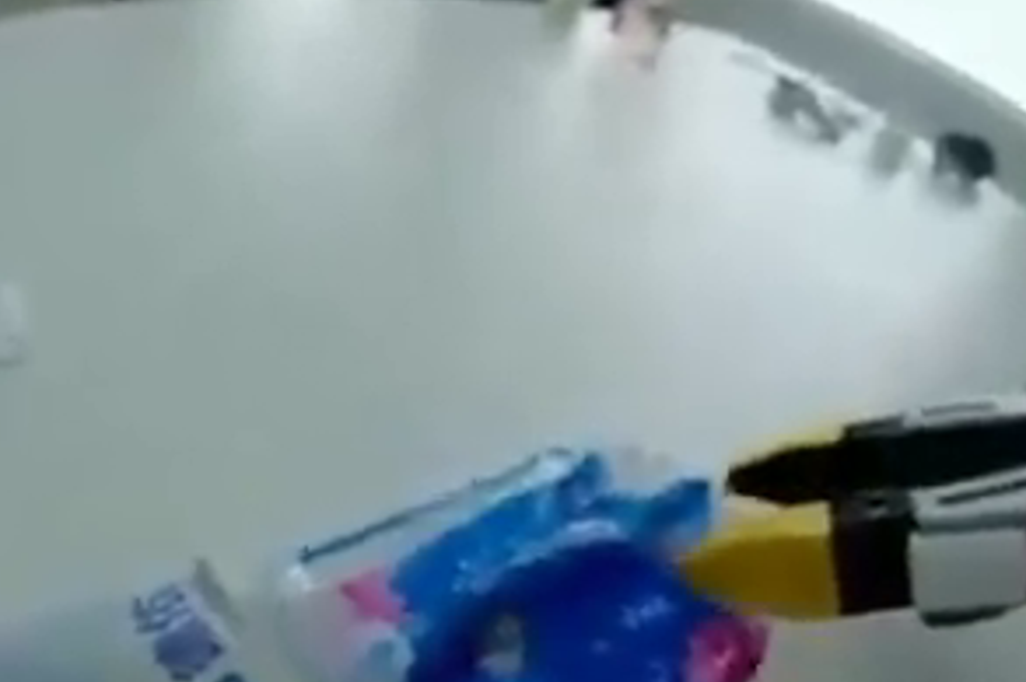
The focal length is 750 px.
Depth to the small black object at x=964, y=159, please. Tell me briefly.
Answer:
The camera is separated from the small black object at x=964, y=159 by 104.2cm.
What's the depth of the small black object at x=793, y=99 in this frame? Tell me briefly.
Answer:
The small black object at x=793, y=99 lies at roughly 100.0cm from the camera.
